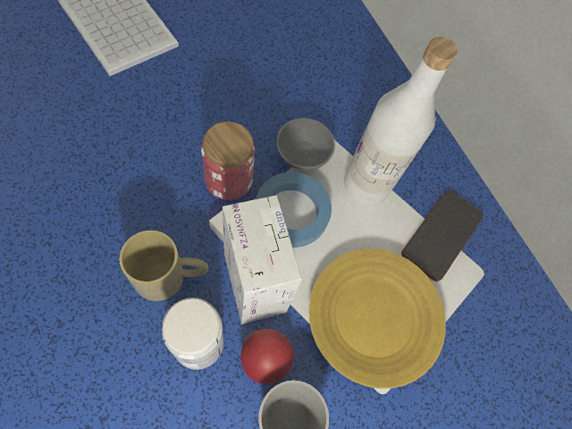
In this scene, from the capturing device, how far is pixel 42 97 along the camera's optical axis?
76.4cm

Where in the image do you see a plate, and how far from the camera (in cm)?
(377, 318), 67.0 cm

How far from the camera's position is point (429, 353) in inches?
25.33

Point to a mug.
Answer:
(154,263)

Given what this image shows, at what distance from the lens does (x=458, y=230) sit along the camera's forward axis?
2.414 feet

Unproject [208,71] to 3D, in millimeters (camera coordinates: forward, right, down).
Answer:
(820, -133, -245)

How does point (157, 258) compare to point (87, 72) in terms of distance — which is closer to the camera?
point (157, 258)

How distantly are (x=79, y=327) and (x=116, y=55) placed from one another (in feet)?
1.46

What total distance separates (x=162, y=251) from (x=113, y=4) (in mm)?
471

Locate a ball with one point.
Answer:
[266,357]

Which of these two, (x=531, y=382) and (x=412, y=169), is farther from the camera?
(x=412, y=169)

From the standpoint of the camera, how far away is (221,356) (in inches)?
24.89

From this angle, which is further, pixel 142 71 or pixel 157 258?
pixel 142 71

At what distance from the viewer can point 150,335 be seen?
633mm

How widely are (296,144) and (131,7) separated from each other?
1.271ft

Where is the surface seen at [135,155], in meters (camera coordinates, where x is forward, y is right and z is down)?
(0.740, -0.234, -0.092)

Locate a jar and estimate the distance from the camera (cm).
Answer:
(193, 332), 51.4 cm

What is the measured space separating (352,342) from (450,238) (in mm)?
225

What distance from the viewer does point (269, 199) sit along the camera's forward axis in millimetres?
547

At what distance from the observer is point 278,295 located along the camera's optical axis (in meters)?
0.55

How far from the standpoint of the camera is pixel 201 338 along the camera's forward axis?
51.3 cm
